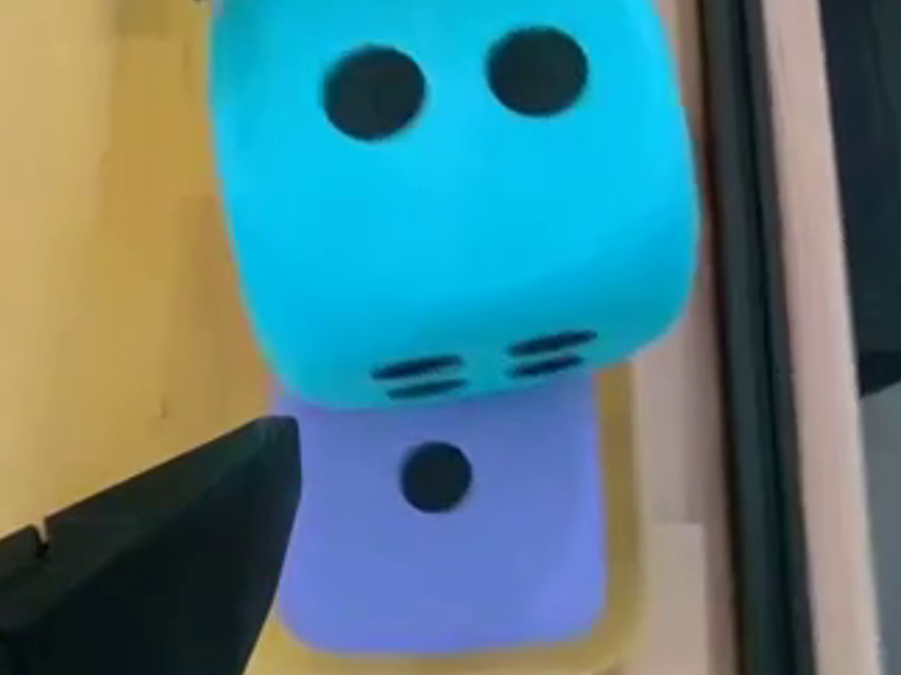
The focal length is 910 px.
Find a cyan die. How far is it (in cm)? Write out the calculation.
Position in the image: (456, 168)
Opposite edges: (221, 181), (678, 108)
Apparent span = sqrt((678 - 221)^2 + (181 - 108)^2) = 463 px
Actual span ≈ 7.7 cm
Distance from the camera = focal length * actual span / apparent span = 910 * 7.7 / 463 = 15.1 cm
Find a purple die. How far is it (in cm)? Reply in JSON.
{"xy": [444, 556], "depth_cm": 20.9}
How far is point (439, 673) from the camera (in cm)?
27.8
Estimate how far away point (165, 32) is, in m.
0.330
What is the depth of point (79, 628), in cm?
6.5
